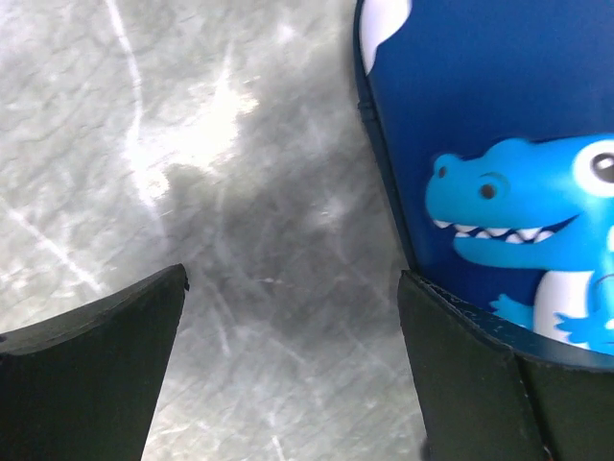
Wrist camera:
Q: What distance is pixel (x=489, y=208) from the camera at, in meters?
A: 0.106 m.
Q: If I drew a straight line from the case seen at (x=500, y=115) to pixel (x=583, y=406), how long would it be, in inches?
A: 3.1 in.
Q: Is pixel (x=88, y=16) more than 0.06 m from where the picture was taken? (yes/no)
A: Yes.
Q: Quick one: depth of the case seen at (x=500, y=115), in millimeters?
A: 103 mm.
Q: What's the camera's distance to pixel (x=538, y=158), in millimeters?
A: 98 mm.
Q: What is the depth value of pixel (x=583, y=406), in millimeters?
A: 52 mm.
